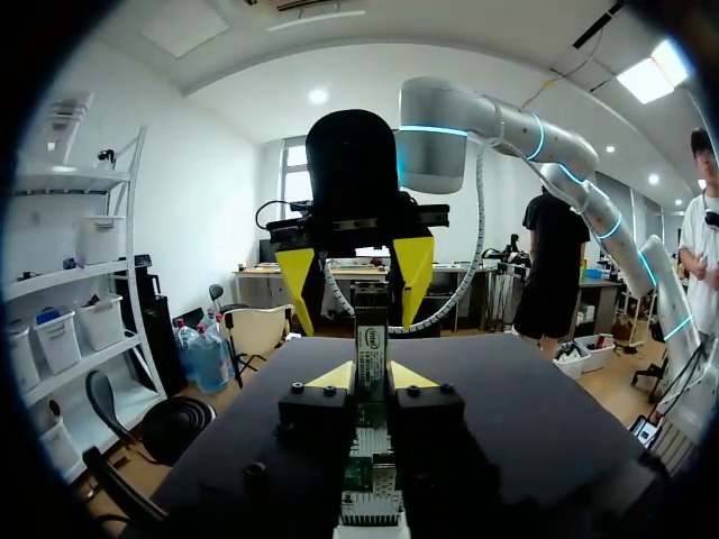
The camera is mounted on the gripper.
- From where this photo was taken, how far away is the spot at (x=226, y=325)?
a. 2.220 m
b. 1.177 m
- b.
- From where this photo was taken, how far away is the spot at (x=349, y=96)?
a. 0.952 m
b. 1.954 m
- b.
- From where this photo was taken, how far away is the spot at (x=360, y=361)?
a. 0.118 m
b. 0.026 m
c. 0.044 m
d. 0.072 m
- a.
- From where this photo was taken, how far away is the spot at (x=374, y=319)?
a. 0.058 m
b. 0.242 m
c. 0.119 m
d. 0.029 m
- c.
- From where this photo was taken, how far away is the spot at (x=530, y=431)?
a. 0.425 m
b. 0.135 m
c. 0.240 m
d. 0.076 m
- c.
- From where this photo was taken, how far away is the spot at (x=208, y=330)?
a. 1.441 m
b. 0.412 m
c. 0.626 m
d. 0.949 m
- a.
